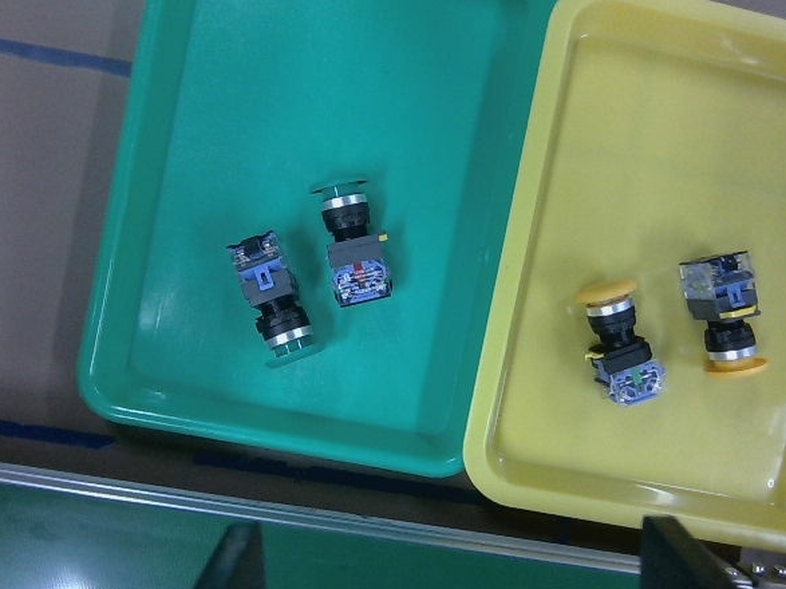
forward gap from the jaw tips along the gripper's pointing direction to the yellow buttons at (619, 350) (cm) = 22.6
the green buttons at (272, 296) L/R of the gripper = left
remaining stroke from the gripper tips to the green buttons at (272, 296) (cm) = 20.8
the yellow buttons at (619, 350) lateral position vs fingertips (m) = right: 0.121
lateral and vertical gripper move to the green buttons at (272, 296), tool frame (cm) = left: 8.8 and up: 4.2
